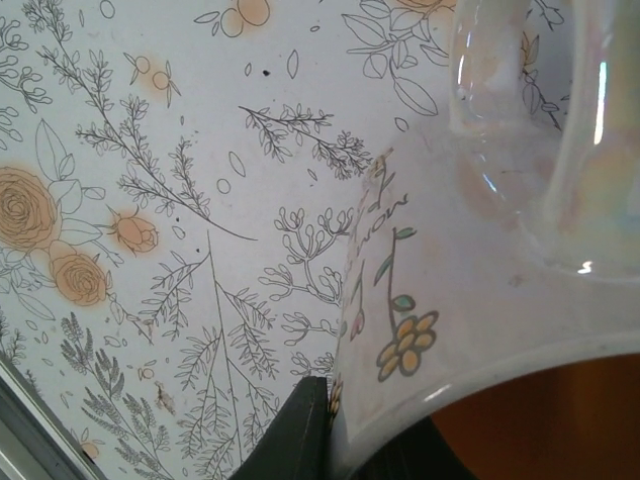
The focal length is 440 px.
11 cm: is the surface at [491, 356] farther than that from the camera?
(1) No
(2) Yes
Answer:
(1) No
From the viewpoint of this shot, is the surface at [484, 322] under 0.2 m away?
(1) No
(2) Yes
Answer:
(2) Yes
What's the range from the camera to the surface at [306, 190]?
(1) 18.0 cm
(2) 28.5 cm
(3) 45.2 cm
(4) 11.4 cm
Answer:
(1) 18.0 cm
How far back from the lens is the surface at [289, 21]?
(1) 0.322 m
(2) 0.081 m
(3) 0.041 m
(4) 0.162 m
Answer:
(4) 0.162 m
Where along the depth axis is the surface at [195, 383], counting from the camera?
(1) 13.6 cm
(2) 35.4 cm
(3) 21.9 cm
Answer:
(3) 21.9 cm
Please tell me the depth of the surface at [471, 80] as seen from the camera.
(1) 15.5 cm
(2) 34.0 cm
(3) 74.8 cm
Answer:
(1) 15.5 cm
